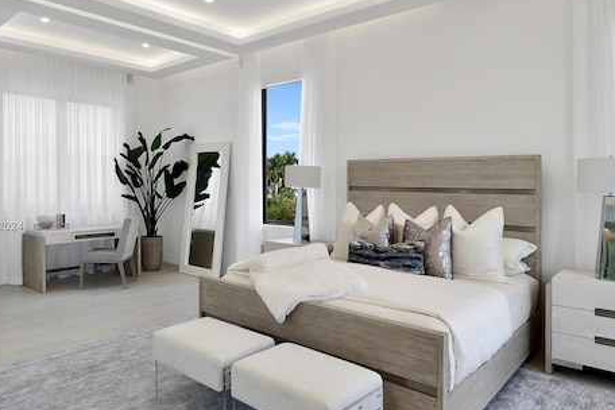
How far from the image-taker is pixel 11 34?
5.14m

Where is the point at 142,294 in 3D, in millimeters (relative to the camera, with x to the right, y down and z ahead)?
(-1885, 1022, 5063)

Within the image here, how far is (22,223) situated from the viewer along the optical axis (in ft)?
18.2

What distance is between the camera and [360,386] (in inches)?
77.0

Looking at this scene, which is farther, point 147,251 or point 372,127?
point 147,251

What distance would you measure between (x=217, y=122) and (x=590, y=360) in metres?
4.93

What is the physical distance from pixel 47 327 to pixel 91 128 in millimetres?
3227

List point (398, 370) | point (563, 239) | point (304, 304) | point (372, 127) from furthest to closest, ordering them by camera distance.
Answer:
point (372, 127) > point (563, 239) > point (304, 304) > point (398, 370)

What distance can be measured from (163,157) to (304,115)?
9.26ft

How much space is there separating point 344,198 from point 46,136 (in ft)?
13.0

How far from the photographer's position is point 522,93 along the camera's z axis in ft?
12.2

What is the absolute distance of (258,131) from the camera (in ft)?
18.6

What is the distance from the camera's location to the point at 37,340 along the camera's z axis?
11.6 ft

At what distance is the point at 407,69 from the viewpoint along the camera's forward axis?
172 inches

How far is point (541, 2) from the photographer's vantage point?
12.0 ft

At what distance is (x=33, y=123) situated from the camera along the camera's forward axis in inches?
223

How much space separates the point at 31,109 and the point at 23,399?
4.29m

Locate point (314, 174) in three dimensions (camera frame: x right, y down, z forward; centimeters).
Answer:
(7, -30, 467)

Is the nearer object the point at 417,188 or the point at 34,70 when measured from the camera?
the point at 417,188

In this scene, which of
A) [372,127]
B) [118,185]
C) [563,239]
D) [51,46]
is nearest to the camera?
[563,239]

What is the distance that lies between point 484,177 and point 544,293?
992mm

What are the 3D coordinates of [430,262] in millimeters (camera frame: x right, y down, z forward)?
(872, 411, 3291)

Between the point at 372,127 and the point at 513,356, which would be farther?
the point at 372,127
